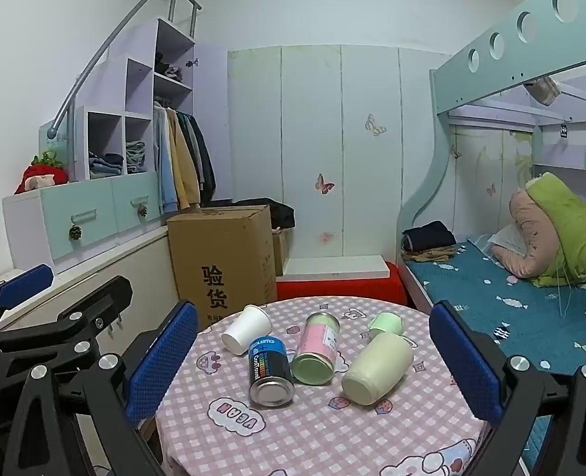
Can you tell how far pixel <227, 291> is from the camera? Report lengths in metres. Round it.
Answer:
Approx. 1.3m.
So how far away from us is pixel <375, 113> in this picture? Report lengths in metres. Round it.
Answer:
Approx. 1.7m.
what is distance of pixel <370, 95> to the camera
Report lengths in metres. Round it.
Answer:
Approx. 1.6m.
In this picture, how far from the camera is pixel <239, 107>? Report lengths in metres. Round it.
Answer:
Approx. 1.7m.
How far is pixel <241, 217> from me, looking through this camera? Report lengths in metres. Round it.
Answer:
Approx. 1.2m.
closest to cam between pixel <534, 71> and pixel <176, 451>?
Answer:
Pixel <176, 451>.
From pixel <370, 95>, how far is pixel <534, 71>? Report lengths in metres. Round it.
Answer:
Approx. 1.2m.
